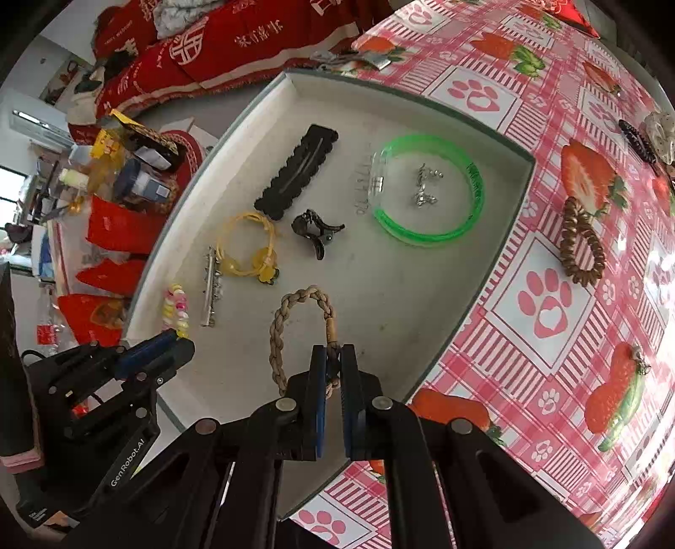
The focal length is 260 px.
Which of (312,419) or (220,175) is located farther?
(220,175)

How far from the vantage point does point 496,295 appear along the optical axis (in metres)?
0.14

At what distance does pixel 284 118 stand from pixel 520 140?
20.0cm

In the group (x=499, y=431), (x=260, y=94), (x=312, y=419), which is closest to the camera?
(x=312, y=419)

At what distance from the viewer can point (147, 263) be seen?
0.18 meters

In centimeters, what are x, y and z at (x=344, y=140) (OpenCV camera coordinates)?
(1.0, -11.1, 17.2)

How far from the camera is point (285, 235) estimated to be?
0.17m

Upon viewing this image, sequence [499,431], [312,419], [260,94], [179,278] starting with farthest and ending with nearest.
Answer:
[179,278]
[260,94]
[499,431]
[312,419]

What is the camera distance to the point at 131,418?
9.0cm

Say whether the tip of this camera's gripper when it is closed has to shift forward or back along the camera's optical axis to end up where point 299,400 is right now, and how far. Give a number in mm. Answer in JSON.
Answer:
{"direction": "back", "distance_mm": 51}

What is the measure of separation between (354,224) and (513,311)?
11.7 cm

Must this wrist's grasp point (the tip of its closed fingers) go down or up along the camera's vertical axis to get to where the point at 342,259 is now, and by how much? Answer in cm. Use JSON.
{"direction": "up", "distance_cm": 5.4}

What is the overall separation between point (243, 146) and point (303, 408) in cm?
20.6

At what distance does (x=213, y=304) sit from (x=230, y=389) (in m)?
0.07

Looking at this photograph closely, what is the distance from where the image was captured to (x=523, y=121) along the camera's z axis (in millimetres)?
135

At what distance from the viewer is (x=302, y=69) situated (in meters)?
0.16

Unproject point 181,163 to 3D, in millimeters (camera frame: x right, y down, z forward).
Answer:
(-377, -314, 522)

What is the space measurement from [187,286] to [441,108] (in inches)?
9.30

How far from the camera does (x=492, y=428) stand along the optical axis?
127 mm

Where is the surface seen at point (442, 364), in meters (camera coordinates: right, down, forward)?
(0.068, 0.047, 0.144)

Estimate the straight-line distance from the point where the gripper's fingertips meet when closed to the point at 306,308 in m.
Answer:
0.05

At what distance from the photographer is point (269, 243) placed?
0.17m

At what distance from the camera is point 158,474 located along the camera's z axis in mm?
41

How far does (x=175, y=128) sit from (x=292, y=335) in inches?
46.59

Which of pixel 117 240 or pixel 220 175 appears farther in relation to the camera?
pixel 117 240

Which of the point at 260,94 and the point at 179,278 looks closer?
the point at 260,94

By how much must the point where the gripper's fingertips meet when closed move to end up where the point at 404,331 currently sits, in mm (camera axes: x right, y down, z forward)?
(42, -11, 19)
